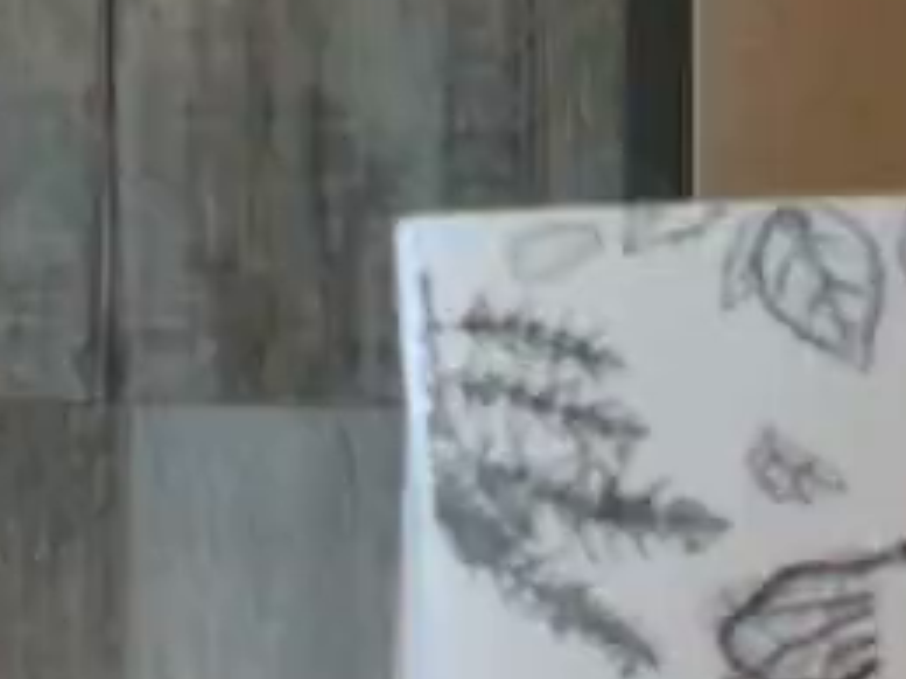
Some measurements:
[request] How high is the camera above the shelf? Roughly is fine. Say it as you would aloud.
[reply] Thirty-four centimetres.
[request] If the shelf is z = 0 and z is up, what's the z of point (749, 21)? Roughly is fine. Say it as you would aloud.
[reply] Zero centimetres.
